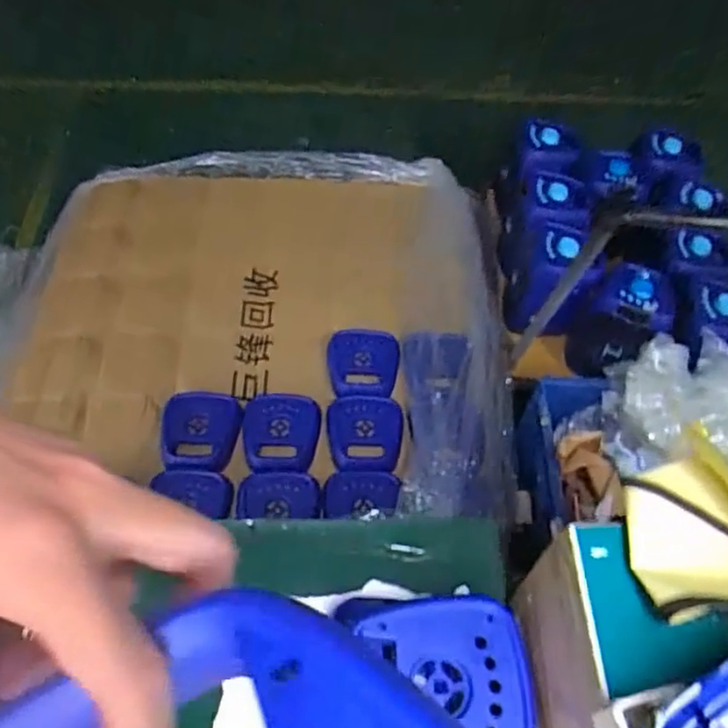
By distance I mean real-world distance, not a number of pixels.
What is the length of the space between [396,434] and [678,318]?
0.80m

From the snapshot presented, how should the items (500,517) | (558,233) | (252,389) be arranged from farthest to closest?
(558,233) > (252,389) > (500,517)

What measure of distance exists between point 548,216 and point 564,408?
624mm

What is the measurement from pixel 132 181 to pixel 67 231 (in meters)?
0.23

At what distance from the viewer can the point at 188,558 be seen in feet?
0.62

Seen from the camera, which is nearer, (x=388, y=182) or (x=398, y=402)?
(x=398, y=402)

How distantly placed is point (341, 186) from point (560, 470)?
46.73 inches

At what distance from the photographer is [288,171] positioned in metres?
2.06

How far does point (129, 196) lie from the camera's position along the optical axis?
185.9 centimetres

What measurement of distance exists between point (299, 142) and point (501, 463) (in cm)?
131.6

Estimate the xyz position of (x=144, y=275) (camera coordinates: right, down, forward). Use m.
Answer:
(-0.629, -0.253, 1.854)

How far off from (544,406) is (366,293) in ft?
2.38

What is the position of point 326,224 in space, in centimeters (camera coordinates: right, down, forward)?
(-11.5, -42.9, 199.8)

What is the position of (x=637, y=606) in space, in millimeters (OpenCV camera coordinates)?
(197, 175, 467)

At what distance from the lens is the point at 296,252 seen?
196.5 centimetres

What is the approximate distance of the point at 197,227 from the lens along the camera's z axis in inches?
76.44

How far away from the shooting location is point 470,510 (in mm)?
1369

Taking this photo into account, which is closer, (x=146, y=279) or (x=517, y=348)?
(x=517, y=348)

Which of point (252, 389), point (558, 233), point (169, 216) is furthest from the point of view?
point (169, 216)

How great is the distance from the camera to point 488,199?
2.04 meters

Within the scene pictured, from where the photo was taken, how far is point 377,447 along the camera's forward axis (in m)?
1.42

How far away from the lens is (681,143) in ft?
6.01
